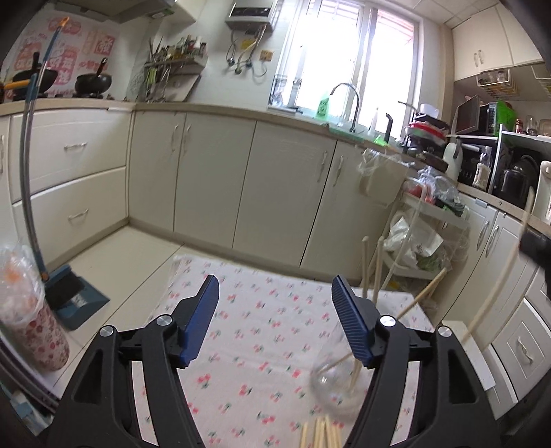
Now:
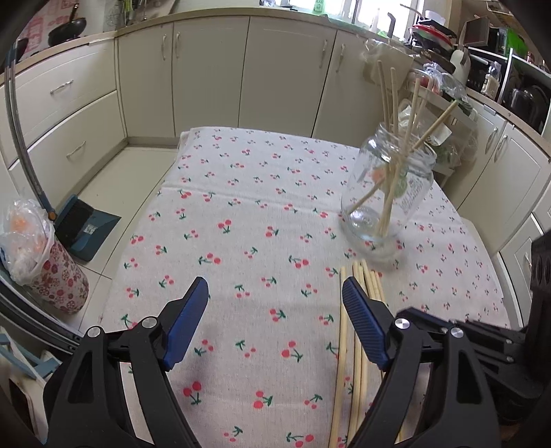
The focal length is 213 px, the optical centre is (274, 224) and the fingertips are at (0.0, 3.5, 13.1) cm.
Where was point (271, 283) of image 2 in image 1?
[240, 434]
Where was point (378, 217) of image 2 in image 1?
[349, 373]
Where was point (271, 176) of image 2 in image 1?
[251, 331]
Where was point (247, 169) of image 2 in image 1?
[230, 320]
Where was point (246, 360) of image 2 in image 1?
out of view
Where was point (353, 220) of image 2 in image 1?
[325, 377]
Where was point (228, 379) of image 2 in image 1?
out of view
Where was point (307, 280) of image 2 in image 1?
[271, 433]
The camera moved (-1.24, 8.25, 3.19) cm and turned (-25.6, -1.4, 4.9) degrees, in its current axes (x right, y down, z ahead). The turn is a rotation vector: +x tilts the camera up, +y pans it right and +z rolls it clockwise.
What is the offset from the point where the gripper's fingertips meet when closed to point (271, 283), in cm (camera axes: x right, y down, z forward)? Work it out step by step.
In image 1: (240, 434)
Lens distortion: too large to triangulate
Estimated depth ≈ 17.3 cm
Right of the camera = (x - centre x) * depth / focal length = (271 - 274) * 17.3 / 213 = -0.2 cm
Down from the camera = (y - centre y) * depth / focal length = (283 - 224) * 17.3 / 213 = 4.8 cm
From the fingertips = (right, down, depth) - fingertips = (-0.2, 4.8, 17.3) - (0.0, 3.5, 13.1) = (-0.2, 1.3, 4.2) cm
Is that point where the fingertips would close? no
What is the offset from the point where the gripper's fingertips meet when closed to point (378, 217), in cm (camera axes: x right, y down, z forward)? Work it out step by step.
In image 1: (349, 373)
Lens distortion: too large to triangulate
Estimated depth ≈ 20.4 cm
Right of the camera ≈ 10.9 cm
Down from the camera ≈ -0.7 cm
From the fingertips = (right, down, depth) - fingertips = (10.9, -0.7, 20.4) - (0.0, 3.5, 13.1) = (10.9, -4.2, 7.3) cm
Is that point where the fingertips would close? no
